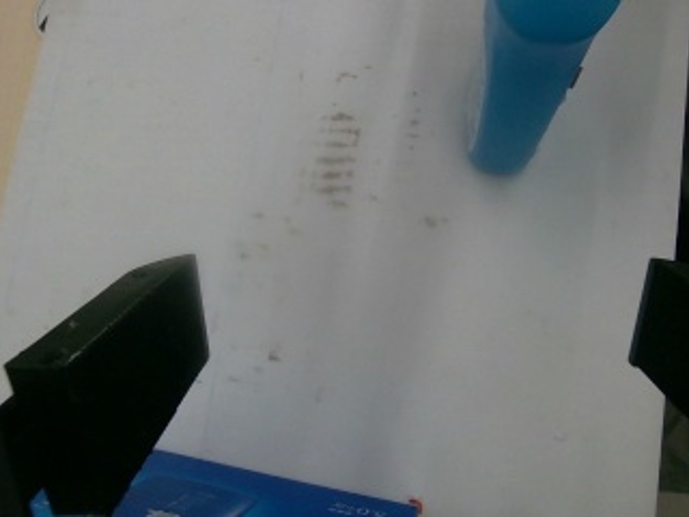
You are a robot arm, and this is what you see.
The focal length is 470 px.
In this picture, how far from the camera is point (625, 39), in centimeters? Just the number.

32.3

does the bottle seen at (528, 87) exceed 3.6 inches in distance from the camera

yep

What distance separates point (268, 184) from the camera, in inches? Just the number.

13.8

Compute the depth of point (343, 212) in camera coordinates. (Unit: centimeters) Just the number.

33.8

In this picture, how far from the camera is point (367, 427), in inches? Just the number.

12.3

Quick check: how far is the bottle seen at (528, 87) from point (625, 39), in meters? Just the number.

0.182

